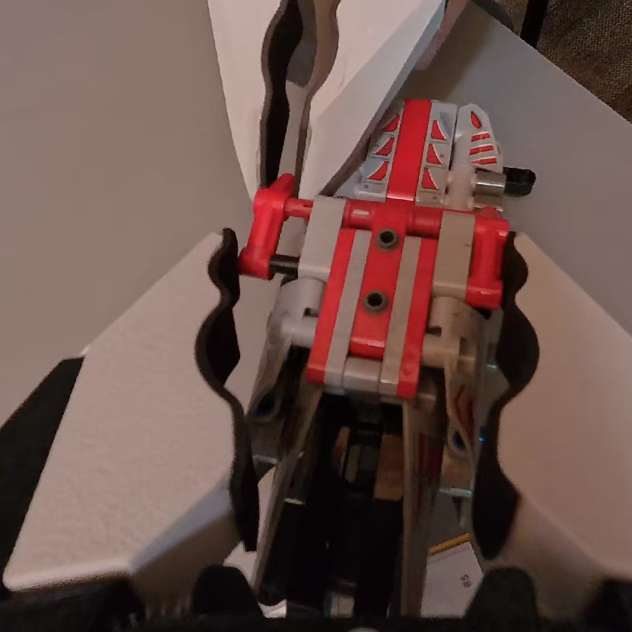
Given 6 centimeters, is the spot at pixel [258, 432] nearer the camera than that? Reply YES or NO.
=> NO
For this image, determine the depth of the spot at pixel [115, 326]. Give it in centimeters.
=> 10 centimeters
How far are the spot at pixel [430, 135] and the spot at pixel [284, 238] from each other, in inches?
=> 4 inches
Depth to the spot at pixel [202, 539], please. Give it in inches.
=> 3 inches
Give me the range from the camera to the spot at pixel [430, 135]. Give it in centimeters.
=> 15 centimeters
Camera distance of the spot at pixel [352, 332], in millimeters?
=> 120 millimeters
